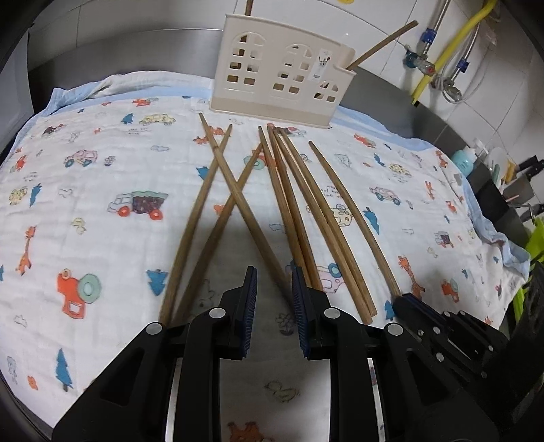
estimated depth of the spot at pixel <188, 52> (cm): 24.4
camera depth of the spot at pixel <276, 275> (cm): 14.5
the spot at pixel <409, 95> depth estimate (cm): 37.1
